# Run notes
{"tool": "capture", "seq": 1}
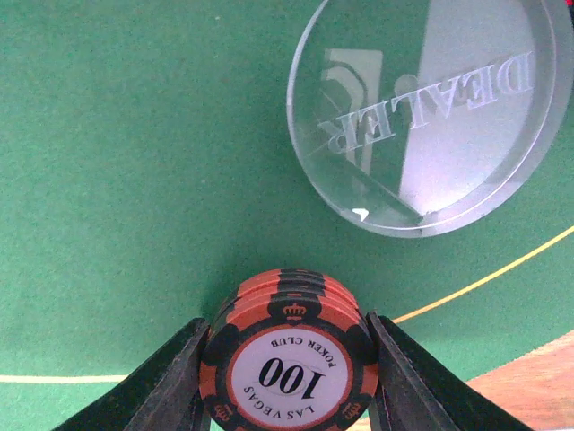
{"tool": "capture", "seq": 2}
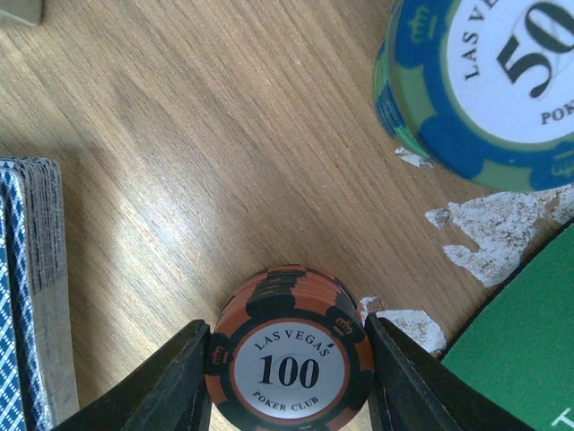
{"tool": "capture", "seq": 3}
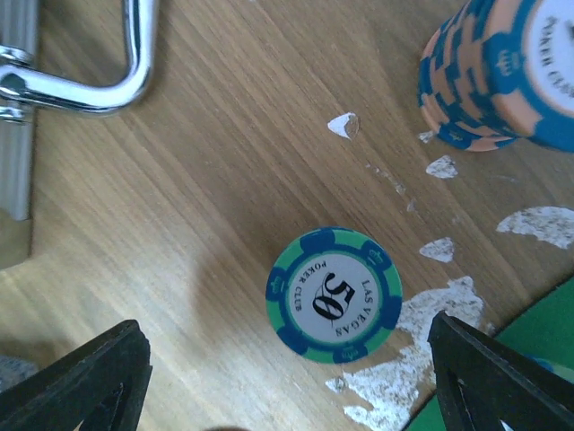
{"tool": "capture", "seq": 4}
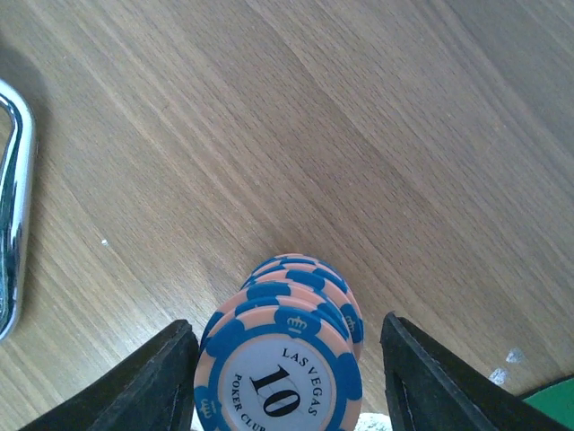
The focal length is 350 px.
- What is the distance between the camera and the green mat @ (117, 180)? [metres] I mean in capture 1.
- 0.079 m.
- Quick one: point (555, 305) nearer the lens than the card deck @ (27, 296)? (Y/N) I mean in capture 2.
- N.
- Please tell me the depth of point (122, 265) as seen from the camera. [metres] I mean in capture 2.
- 0.100 m.
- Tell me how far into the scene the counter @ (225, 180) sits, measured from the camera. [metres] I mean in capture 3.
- 0.117 m.
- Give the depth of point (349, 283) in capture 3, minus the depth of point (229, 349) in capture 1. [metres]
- 0.026 m.
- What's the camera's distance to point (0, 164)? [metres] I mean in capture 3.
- 0.104 m.
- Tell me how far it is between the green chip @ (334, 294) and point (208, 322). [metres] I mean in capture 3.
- 0.047 m.
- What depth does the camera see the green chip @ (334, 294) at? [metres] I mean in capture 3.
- 0.102 m.
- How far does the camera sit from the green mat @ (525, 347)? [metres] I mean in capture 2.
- 0.104 m.
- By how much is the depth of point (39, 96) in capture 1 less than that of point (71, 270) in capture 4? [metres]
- 0.065 m.
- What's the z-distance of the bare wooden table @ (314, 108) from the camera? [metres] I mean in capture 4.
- 0.133 m.
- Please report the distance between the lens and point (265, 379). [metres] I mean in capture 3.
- 0.122 m.
